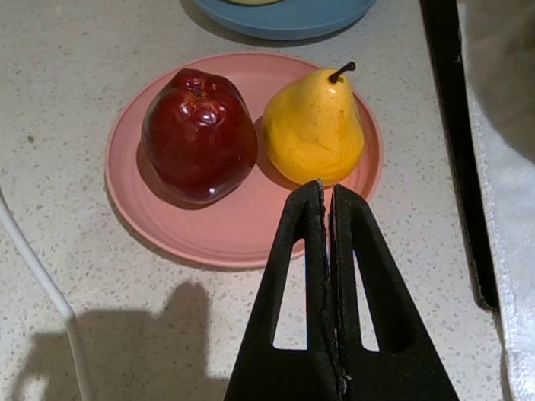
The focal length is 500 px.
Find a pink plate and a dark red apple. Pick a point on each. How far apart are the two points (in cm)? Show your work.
Pink plate: pixel (218, 234), depth ~ 32.3 cm
Dark red apple: pixel (198, 126), depth ~ 27.8 cm
Offset across the image ~ 6.2 cm
Depth offset = 32.3 - 27.8 = 4.5 cm
Total distance = sqrt(offset across the image**2 + depth offset**2) = sqrt(6.2**2 + 4.5**2) = 7.7 cm
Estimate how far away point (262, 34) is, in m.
0.426
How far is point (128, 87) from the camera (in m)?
0.402
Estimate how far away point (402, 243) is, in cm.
33.3
